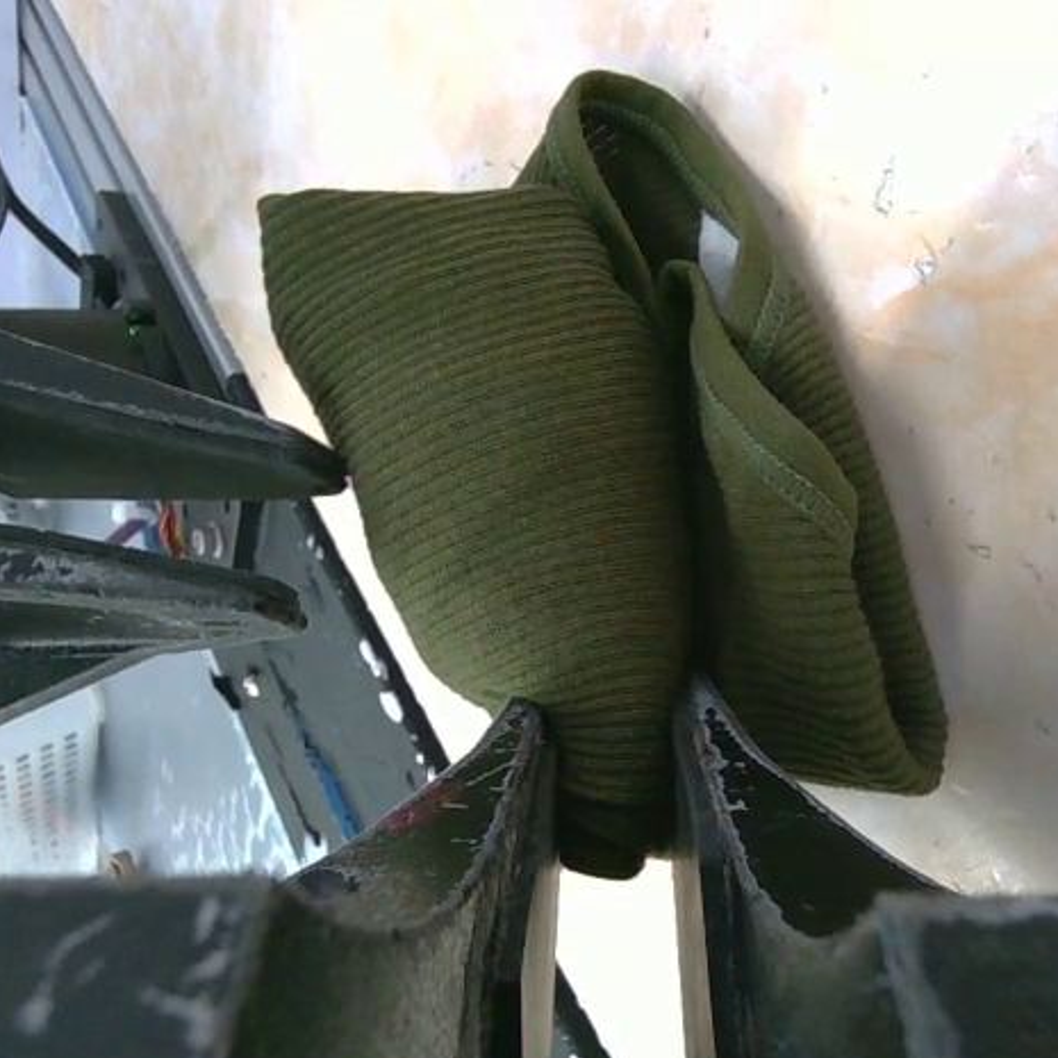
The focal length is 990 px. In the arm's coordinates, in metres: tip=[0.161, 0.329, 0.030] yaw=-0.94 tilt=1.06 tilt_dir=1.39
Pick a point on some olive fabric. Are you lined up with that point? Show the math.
Olive fabric: pixel (588, 410)
Spot straight below the gripper: (724, 663)
Gap right in the picture ≈ 0.003 m
Gap up in the picture ≈ 0.042 m
Picture right, in the arm's axes = (cos(yaw), sin(yaw)) = (cos(-0.94), sin(-0.94)) = (0.590, -0.808)
Picture up, in the arm's axes = (-sin(yaw), cos(yaw)) = (0.808, 0.590)
Move = gap right × picture right + gap up × picture up = 0.003 × (0.590, -0.808) + 0.042 × (0.808, 0.590) = (0.036, 0.022) m
Target = tip + move = (0.161, 0.329) + (0.036, 0.022) = (0.197, 0.351) m
Distance to move = √(0.036² + 0.022²) = 0.042 m
Lined up (within 0.02 m)? 0.042 ≥ 0.02, so no
